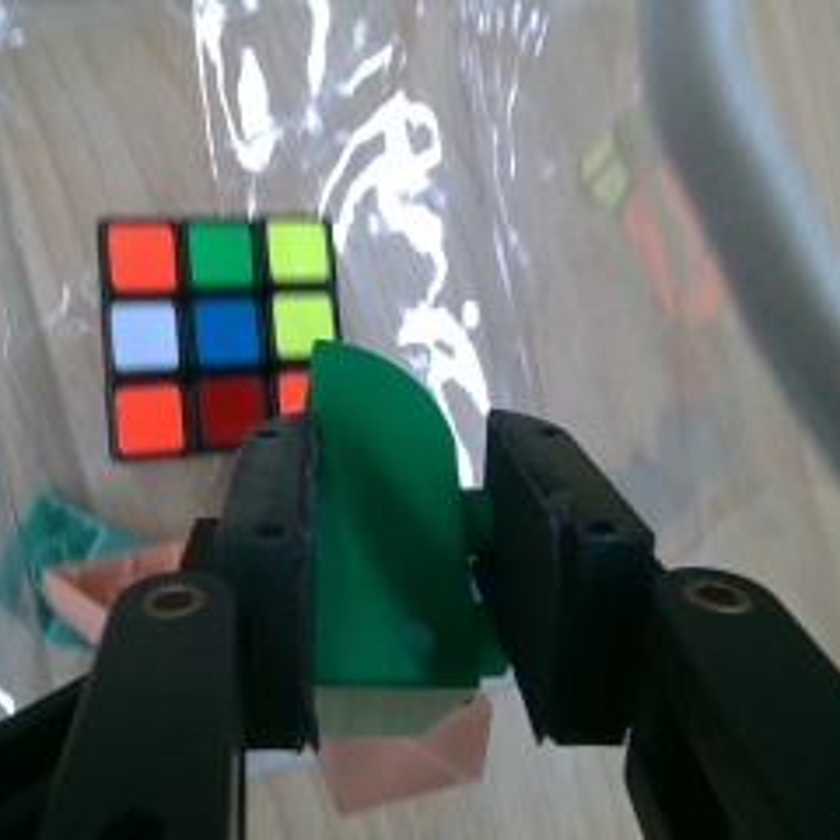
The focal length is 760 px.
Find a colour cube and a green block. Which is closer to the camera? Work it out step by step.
Colour cube: at (222, 330), depth ~ 17.7 cm
Green block: at (386, 526), depth ~ 9.4 cm
Depths: 9.4 < 17.7
Closer: green block
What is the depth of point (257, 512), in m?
0.08
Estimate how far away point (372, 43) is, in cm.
25.2
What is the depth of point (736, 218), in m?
0.29
